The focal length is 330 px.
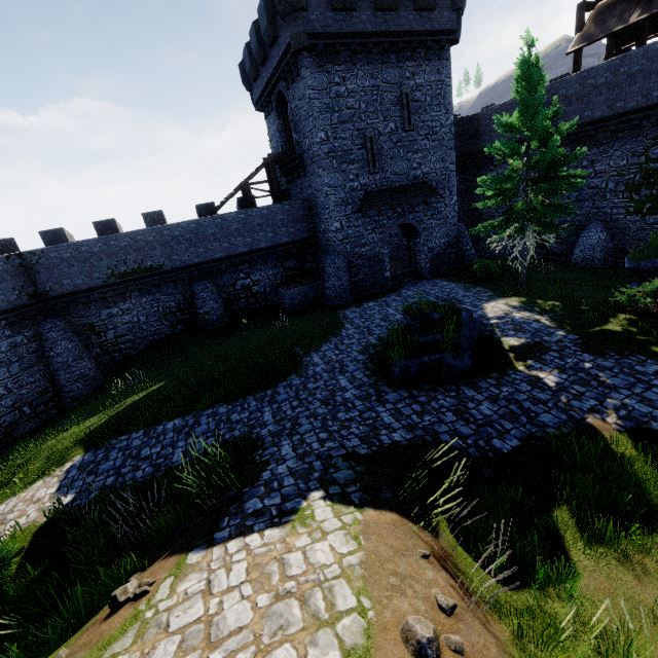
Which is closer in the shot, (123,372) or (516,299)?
(516,299)

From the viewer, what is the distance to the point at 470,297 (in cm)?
1775

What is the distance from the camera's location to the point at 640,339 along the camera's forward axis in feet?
35.8

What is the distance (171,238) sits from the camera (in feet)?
65.0

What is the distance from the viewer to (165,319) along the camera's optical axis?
21312 millimetres

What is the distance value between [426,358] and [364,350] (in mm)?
3731

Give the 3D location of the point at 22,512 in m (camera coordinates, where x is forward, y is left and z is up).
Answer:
(8.70, 8.11, -4.85)

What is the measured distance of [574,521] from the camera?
5.46m

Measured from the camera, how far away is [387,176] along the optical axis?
820 inches

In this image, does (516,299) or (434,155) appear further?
(434,155)

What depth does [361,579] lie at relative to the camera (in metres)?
3.63

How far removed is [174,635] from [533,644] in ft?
13.3

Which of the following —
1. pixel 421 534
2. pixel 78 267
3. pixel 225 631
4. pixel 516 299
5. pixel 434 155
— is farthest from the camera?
pixel 434 155

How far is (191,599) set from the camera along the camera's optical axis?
362cm

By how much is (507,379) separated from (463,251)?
54.4ft

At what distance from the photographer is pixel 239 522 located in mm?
4980

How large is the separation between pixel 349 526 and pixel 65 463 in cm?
1070

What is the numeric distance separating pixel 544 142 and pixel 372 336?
37.1 feet

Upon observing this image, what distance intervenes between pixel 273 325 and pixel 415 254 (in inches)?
464

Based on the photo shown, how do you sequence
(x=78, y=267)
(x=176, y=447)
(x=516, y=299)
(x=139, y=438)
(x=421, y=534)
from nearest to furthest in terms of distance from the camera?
(x=421, y=534)
(x=176, y=447)
(x=139, y=438)
(x=516, y=299)
(x=78, y=267)

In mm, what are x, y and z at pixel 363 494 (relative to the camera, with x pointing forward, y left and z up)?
(5453, -571, -2735)

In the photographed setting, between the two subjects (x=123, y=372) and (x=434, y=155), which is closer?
(x=123, y=372)

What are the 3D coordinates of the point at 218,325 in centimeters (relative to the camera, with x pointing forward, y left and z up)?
(2123, 713, 23)
